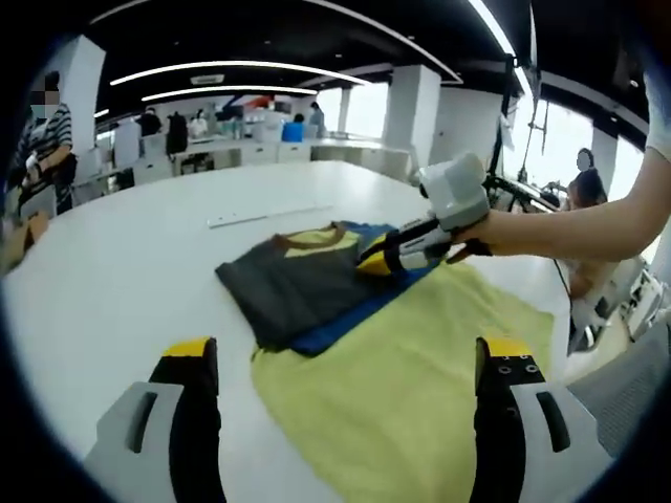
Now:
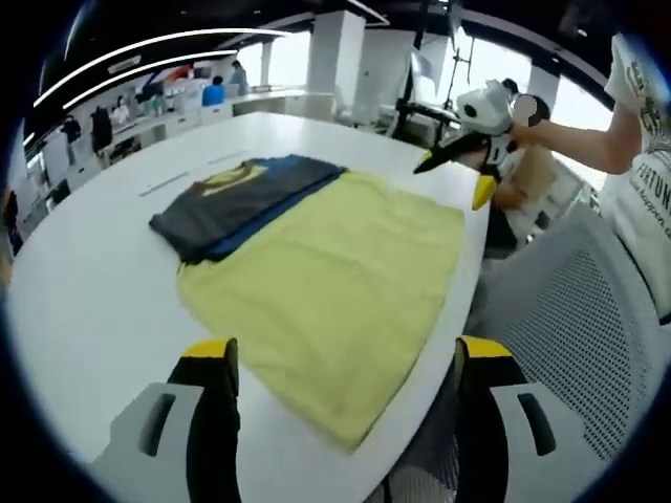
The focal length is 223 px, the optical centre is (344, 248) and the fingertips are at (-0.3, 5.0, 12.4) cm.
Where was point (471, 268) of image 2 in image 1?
[555, 385]
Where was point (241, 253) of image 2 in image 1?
[337, 350]
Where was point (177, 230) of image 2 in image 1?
[254, 297]
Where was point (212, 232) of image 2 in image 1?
[300, 314]
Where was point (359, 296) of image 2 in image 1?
[463, 420]
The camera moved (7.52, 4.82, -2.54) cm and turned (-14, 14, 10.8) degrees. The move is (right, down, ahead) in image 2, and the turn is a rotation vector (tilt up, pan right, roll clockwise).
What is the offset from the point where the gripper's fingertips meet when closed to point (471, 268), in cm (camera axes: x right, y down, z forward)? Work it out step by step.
Match in image 1: (555, 385)
Lens distortion: too large to triangulate
Depth by eye ≈ 25.4 cm
Right of the camera ≈ 16.4 cm
Down from the camera ≈ 2.6 cm
Offset = (right, down, depth) - fingertips = (16.4, 2.6, 25.4) - (-0.3, 5.0, 12.4) = (16.7, -2.4, 13.0) cm
Is that point where the fingertips would close? no
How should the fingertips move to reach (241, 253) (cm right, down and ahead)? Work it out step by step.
Match in image 1: (337, 350)
Lens distortion: too large to triangulate
Depth by eye ≈ 23.4 cm
Right of the camera ≈ -11.7 cm
Down from the camera ≈ 0.5 cm
Offset = (right, down, depth) - fingertips = (-11.7, 0.5, 23.4) - (-0.3, 5.0, 12.4) = (-11.4, -4.5, 11.0) cm
Is that point where the fingertips would close? no
